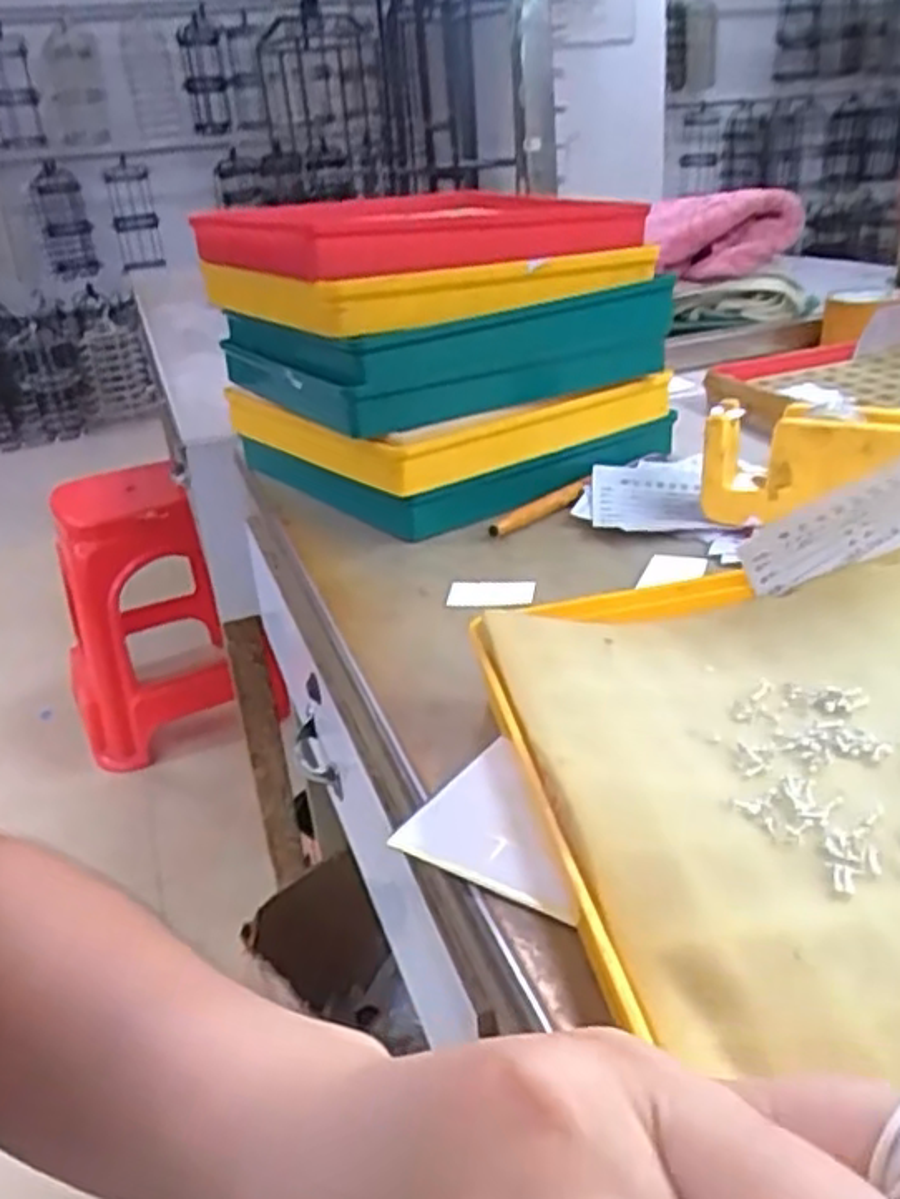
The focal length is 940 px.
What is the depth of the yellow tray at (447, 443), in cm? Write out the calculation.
Endpoints: (232, 424), (670, 410)
True span: about 35.0 cm
Span in pixels = sqrt((670 - 232)^2 + (424 - 410)^2) = 438 px
Depth = focal length * true span / span in pixels = 940 * 35.0 / 438 = 75.1 cm
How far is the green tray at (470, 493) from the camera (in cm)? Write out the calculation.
Endpoints: (246, 461), (672, 436)
True span: about 35.0 cm
Span in pixels = sqrt((672 - 246)^2 + (461 - 436)^2) = 427 px
Depth = focal length * true span / span in pixels = 940 * 35.0 / 427 = 77.0 cm
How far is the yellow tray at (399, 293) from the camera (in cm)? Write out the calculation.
Endpoints: (205, 290), (653, 276)
True span: about 33.0 cm
Span in pixels = sqrt((653 - 205)^2 + (290 - 276)^2) = 448 px
Depth = focal length * true span / span in pixels = 940 * 33.0 / 448 = 69.2 cm
